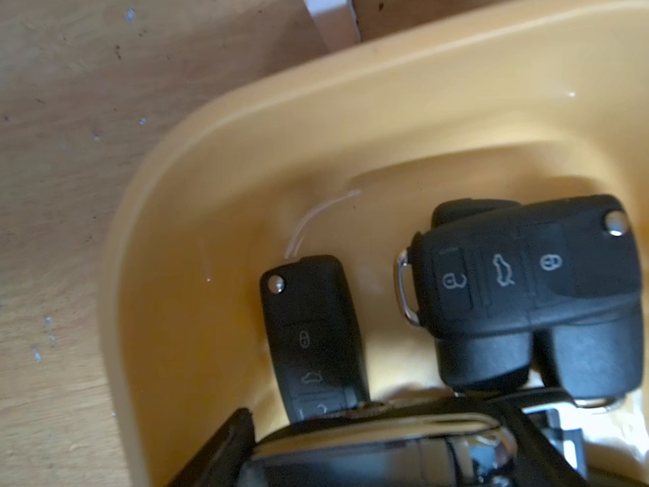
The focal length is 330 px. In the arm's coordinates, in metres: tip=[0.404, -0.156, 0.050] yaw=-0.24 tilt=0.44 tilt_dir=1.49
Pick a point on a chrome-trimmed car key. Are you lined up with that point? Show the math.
Chrome-trimmed car key: at (346, 468)
Spot straight below the gripper: (370, 422)
Offset right in the picture ≈ -0.003 m
Offset up in the picture ≈ 0.008 m (measured parallel to the ground, though from here the point appears below the landing spot)
Picture right, in the arm's axes = (cos(yaw), sin(yaw)) = (cos(-0.24), sin(-0.24)) = (0.971, -0.238)
Picture up, in the arm's axes = (-sin(yaw), cos(yaw)) = (0.238, 0.971)
Move = offset right × picture right + offset up × picture up = -0.003 × (0.971, -0.238) + 0.008 × (0.238, 0.971) = (-0.001, 0.008) m
Target = tip + move = (0.404, -0.156) + (-0.001, 0.008) = (0.403, -0.148) m
Distance to move = √((-0.001)² + 0.008²) = 0.008 m
Lined up (within 0.02 m)? 0.008 < 0.02, so yes
